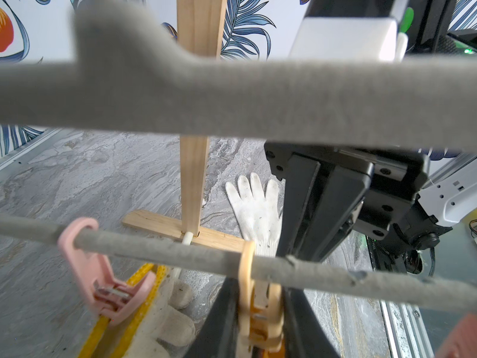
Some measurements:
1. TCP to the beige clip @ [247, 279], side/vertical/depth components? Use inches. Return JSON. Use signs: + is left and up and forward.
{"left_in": 0.2, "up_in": 0.7, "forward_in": -0.5}
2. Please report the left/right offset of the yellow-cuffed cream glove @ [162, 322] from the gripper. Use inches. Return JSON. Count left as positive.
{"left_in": 5.4}
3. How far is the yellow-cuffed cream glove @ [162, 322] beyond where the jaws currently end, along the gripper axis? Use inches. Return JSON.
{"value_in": 3.8}
